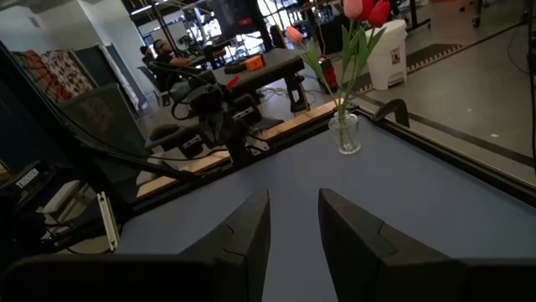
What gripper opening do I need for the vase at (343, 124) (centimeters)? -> 5.8 cm
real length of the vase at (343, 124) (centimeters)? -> 9.3 cm
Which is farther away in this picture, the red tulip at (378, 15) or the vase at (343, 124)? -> The vase
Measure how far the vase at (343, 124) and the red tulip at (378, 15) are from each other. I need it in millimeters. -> 231 mm
